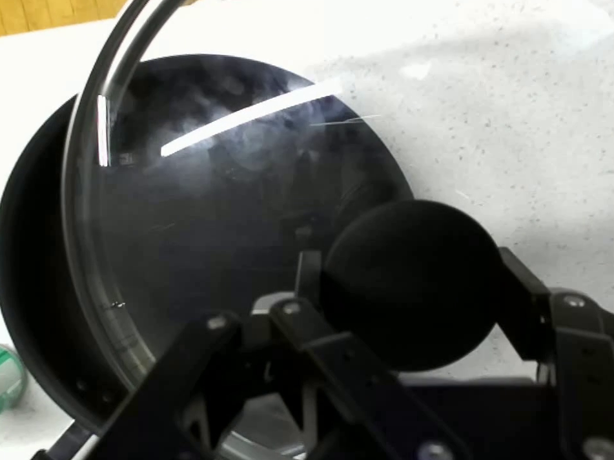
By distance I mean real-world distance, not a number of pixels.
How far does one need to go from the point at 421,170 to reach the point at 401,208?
206 millimetres

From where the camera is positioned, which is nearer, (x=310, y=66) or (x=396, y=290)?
(x=396, y=290)

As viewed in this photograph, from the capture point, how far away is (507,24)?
0.325m

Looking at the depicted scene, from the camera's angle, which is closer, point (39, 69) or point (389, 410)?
point (389, 410)

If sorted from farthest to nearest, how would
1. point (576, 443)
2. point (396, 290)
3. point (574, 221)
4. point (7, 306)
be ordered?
point (574, 221) > point (7, 306) > point (396, 290) > point (576, 443)

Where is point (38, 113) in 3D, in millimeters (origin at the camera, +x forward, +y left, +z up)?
(347, 195, 85)

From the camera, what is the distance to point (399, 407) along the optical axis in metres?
0.078

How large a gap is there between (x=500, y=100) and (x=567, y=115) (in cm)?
5.1

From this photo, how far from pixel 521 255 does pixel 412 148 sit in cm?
11.9

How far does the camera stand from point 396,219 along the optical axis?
6.01 inches

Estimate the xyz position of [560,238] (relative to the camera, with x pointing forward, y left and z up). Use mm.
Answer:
(356, -194, -6)

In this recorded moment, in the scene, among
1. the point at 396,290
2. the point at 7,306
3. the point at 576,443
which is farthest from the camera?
the point at 7,306

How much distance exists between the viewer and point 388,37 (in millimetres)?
329

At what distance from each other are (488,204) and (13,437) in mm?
433

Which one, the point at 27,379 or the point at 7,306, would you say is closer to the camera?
the point at 7,306

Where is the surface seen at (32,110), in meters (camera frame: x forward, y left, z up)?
(0.347, 0.199, 0.087)

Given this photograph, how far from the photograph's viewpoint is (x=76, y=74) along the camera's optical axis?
341mm

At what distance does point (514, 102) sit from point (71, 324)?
1.186ft

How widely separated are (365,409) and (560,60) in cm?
33.9

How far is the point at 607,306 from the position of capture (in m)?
0.366

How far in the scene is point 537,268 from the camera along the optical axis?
361 millimetres

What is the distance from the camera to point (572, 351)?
0.091 m

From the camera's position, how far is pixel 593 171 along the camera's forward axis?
345 mm
